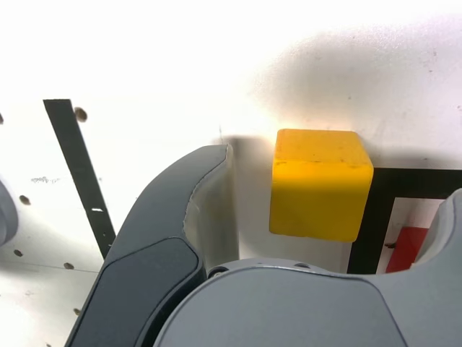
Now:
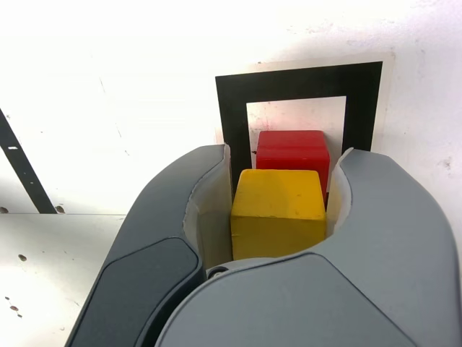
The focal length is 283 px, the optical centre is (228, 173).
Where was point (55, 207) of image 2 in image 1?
hidden
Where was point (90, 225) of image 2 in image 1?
hidden
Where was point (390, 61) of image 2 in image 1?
out of view
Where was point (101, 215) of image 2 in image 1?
hidden
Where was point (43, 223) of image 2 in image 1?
hidden
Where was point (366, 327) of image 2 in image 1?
out of view
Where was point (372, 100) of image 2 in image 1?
out of view
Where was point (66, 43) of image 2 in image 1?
[193, 114]
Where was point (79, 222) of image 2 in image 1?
hidden
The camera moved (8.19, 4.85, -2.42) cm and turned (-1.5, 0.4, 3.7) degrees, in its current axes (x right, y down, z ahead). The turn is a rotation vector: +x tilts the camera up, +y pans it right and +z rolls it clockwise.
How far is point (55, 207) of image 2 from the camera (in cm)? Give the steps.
In image 1: hidden, so can't triangulate
Estimated depth: about 25.9 cm
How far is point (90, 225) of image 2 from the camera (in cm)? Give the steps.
In image 1: hidden, so can't triangulate
Estimated depth: about 26.4 cm
